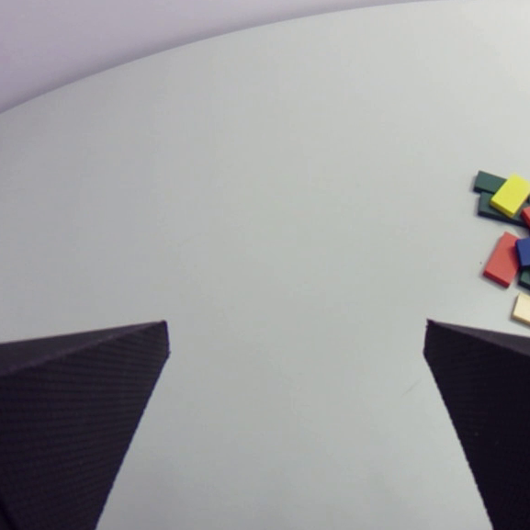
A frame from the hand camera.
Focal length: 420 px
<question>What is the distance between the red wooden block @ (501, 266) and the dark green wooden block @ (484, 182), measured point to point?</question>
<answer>8.2 cm.</answer>
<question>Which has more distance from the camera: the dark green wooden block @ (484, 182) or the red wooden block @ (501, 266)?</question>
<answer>The dark green wooden block.</answer>
